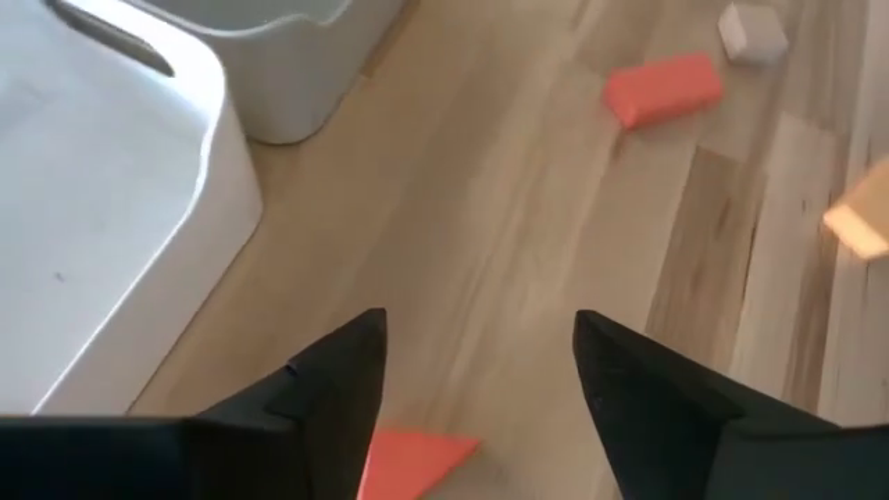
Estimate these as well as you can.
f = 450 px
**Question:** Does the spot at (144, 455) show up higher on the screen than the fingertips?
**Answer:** no

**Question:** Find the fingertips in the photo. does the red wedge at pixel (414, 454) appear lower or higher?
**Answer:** lower

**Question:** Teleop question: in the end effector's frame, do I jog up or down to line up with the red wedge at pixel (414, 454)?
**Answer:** down

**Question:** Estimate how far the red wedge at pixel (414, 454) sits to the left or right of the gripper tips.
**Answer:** 2.2 centimeters to the left

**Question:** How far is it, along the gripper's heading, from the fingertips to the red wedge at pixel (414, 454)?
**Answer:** 2.6 centimeters

